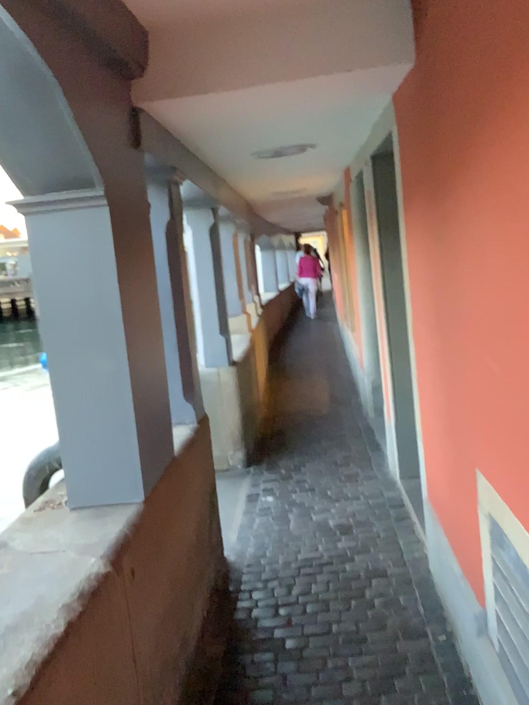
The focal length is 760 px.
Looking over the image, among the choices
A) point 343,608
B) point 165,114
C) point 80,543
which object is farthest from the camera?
point 343,608

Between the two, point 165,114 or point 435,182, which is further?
point 165,114

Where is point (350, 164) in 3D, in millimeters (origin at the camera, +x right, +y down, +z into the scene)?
(546, -1197, 4862)

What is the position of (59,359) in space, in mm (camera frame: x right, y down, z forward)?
(-632, 21, 2346)

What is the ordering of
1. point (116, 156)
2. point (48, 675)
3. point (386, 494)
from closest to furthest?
point (48, 675), point (116, 156), point (386, 494)

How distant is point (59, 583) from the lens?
1.80m

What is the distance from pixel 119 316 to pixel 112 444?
0.40m

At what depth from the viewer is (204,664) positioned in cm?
274

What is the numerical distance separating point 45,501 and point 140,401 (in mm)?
449

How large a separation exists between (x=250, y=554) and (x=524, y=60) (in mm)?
2914

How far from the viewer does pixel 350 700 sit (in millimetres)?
2416

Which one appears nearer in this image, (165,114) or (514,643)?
(514,643)

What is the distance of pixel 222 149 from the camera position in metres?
4.12

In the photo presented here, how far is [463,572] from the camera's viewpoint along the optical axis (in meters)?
2.55

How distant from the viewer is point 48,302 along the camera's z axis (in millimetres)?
2303

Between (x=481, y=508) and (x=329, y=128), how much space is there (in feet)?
7.85

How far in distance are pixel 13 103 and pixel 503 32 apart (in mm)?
1187

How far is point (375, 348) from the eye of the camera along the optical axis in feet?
15.4

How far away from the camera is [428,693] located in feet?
7.88

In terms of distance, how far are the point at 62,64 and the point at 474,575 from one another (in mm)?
1931

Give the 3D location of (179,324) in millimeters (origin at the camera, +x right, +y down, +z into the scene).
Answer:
(-384, -130, 3466)

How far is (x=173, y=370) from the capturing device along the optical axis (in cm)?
339

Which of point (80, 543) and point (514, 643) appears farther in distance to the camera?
point (80, 543)
